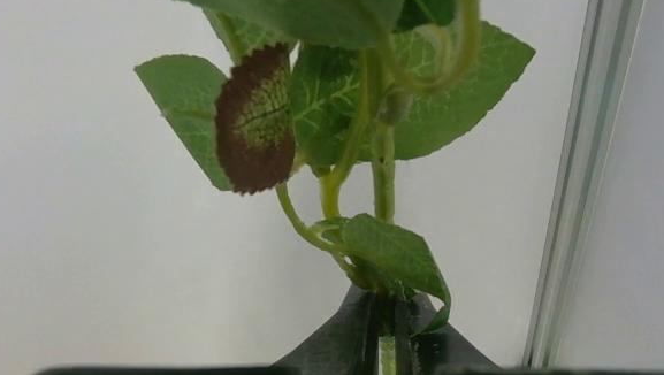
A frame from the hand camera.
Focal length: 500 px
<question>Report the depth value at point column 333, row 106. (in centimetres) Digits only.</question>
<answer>10.4</answer>
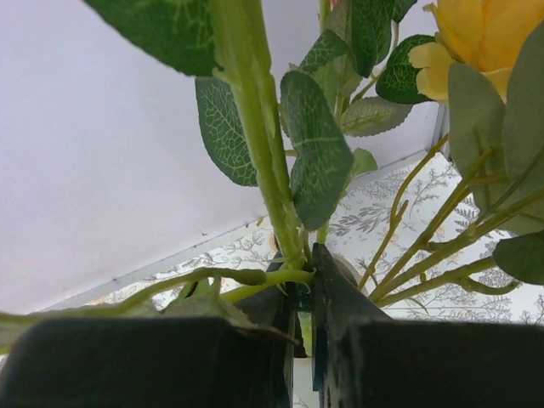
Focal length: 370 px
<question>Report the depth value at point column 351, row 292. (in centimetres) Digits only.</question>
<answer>9.1</answer>
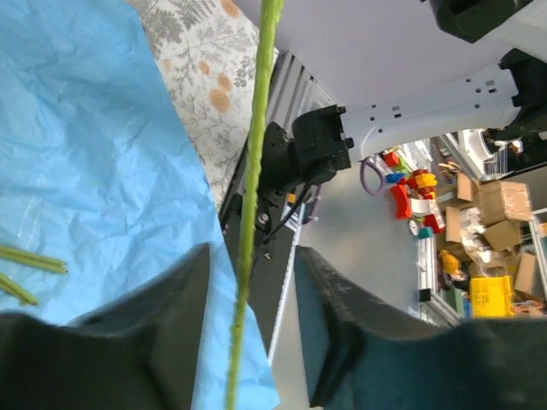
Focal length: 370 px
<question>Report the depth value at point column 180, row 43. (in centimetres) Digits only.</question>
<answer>53.6</answer>
